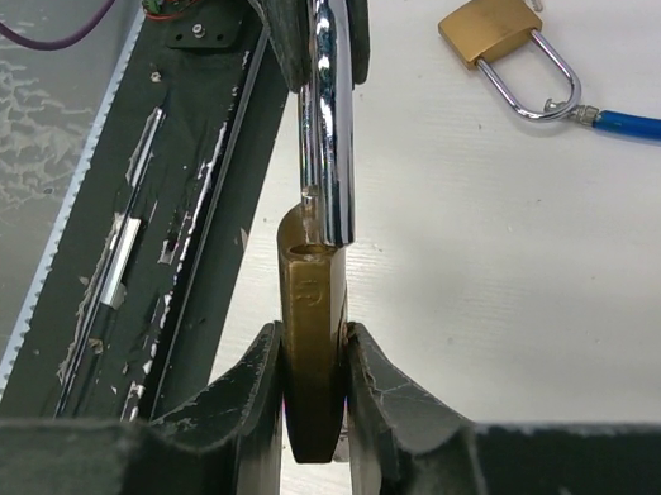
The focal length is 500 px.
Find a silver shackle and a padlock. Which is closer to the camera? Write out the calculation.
Silver shackle: at (324, 100), depth ≈ 10.9 cm
Padlock: at (495, 22), depth ≈ 34.1 cm
Depths: 10.9 < 34.1
Closer to the camera: silver shackle
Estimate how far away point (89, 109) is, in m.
0.431
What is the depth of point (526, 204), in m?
0.316
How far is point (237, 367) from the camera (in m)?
0.105
